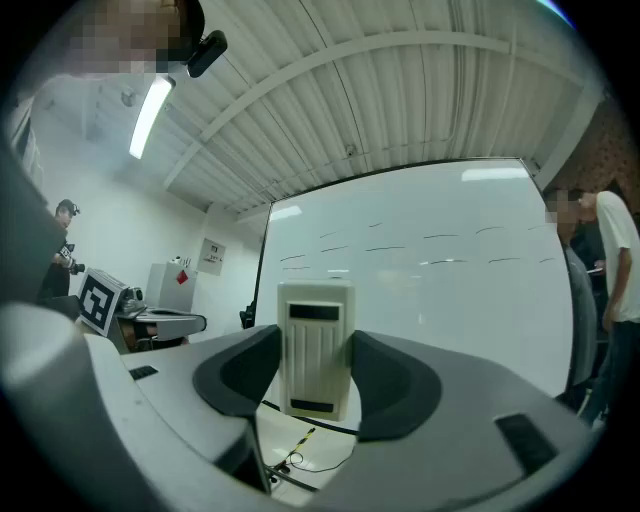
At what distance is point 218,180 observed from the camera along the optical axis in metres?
1.894

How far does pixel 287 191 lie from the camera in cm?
220.5

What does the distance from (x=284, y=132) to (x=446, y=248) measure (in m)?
1.741

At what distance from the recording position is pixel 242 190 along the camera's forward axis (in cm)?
214.3

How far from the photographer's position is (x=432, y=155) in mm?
1397

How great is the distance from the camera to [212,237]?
7.688ft

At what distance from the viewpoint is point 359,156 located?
1.594m

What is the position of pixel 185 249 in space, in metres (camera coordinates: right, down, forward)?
(-2.139, -0.078, 1.924)

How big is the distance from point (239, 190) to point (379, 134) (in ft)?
6.907

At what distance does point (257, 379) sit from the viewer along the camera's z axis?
6.5 centimetres

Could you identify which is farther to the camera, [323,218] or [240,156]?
[240,156]

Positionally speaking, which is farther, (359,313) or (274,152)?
(274,152)

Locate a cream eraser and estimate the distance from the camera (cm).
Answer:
(317,349), 8.8 cm

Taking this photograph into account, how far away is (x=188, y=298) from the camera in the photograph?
161.0 cm

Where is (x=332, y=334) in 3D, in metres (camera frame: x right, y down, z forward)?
(0.007, 0.051, 0.089)

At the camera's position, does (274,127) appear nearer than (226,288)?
Yes

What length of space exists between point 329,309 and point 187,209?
307.6cm

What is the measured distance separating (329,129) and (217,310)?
309.7 cm
